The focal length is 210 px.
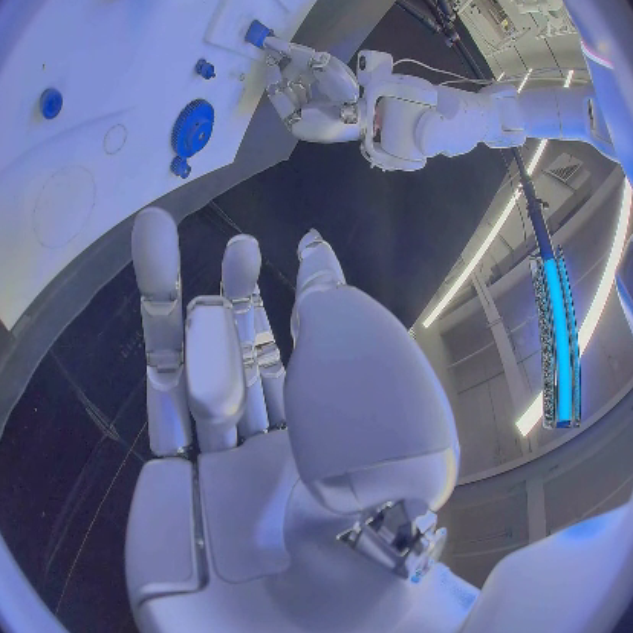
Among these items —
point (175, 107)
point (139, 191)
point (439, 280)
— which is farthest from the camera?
point (439, 280)

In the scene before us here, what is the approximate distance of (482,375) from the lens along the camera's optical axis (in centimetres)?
217.4

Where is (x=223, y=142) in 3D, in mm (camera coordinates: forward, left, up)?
(263, 147, 223)

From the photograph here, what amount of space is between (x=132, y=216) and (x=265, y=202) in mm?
795

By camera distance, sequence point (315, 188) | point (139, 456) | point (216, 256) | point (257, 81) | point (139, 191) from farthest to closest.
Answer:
1. point (315, 188)
2. point (216, 256)
3. point (139, 456)
4. point (257, 81)
5. point (139, 191)

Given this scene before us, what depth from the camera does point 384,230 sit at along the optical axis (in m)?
1.032

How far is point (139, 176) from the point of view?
0.482 feet

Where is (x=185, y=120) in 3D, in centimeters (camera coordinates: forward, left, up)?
(14.7, 13.4, 16.3)

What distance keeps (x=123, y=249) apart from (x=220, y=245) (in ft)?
2.042

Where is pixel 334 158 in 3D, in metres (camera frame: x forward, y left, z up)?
(0.850, -0.089, 0.590)

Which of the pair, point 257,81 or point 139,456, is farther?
point 139,456

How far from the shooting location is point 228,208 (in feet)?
2.715

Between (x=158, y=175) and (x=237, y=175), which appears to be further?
(x=237, y=175)

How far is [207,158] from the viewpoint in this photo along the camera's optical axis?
0.820 ft

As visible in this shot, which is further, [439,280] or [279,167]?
[439,280]

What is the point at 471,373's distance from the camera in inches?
90.33

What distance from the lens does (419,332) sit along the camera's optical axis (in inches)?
90.12

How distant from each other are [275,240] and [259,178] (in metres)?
0.254

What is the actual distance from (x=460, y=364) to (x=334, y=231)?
8.291ft

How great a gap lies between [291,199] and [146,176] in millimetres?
827

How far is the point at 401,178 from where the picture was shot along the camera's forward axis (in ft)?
2.991

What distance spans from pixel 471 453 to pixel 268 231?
2.783 meters

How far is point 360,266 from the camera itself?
110.7 centimetres
